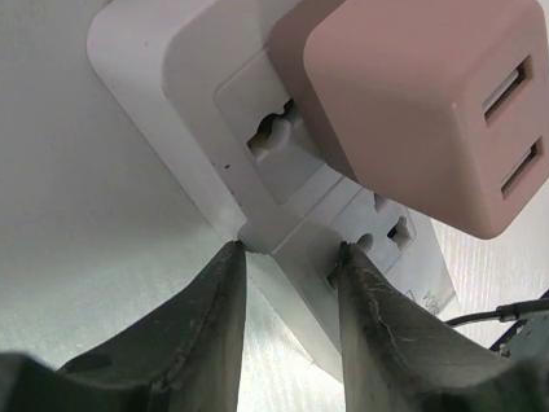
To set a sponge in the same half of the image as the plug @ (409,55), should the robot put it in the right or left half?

Right.

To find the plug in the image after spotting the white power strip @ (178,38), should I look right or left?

Right.

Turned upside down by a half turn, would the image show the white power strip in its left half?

No.

